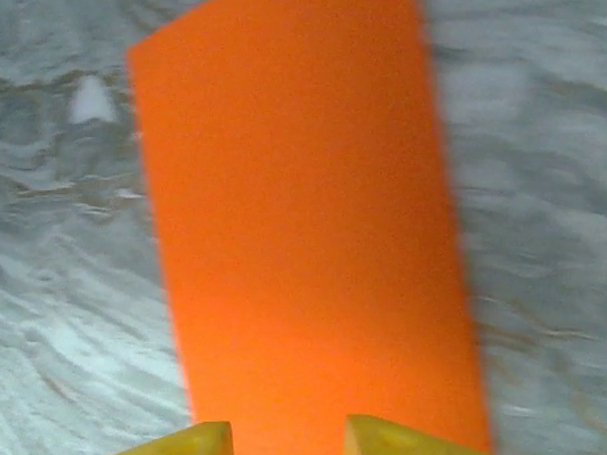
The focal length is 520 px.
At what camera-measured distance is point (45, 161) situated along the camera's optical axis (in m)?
0.200

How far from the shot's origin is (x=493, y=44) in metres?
0.132

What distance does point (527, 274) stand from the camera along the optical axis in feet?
0.429

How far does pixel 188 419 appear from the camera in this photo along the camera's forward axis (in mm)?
176

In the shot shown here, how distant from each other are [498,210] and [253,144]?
0.073m

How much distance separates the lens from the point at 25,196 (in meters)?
0.206

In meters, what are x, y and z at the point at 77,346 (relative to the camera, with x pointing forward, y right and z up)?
(0.197, -0.088, -0.046)

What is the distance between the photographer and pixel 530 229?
13.0 cm

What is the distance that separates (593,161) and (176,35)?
0.417 ft

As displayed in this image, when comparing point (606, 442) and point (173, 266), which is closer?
point (606, 442)

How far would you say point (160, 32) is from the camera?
175mm

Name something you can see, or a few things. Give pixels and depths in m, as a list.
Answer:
- paper (309, 233): 0.154 m

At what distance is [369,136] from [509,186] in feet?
0.128

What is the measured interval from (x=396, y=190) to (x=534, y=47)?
4.8 centimetres

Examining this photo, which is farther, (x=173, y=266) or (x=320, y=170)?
(x=173, y=266)

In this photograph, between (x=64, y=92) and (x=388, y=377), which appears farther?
(x=64, y=92)

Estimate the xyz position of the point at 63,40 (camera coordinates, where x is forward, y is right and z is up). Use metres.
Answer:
(0.194, -0.090, 0.070)

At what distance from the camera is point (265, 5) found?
0.506 feet
